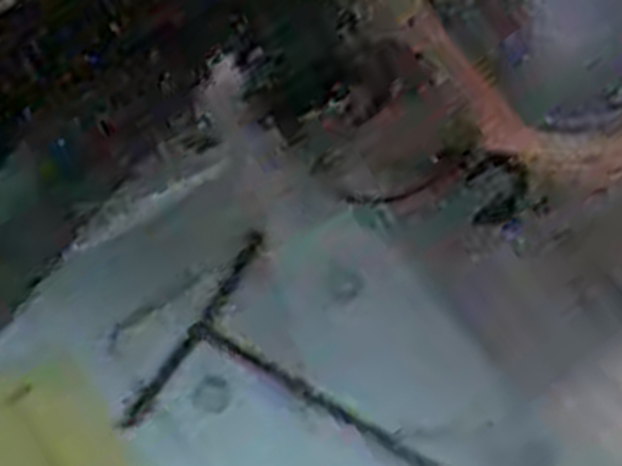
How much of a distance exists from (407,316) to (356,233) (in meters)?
0.075

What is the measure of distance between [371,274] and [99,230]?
214 mm

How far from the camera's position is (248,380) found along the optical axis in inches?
40.66

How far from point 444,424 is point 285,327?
0.485ft

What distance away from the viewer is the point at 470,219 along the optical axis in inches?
45.15

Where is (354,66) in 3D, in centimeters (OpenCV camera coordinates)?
(3.6, -14.1, 117.8)

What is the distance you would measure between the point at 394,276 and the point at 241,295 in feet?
0.410

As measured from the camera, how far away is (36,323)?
1053 mm

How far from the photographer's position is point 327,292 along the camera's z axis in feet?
3.583

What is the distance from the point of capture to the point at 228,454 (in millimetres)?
1013

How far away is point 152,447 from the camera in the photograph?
1.038m

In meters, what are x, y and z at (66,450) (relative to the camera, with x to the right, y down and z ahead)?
(-0.186, 0.166, 1.038)

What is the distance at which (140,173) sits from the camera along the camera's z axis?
107.4 centimetres

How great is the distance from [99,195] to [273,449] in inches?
9.42

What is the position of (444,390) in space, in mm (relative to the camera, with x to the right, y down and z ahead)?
(98, 117, 1033)

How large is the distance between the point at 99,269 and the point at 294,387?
0.582 ft

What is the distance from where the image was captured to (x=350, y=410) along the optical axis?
1087 millimetres

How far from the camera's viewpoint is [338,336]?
1.085 m
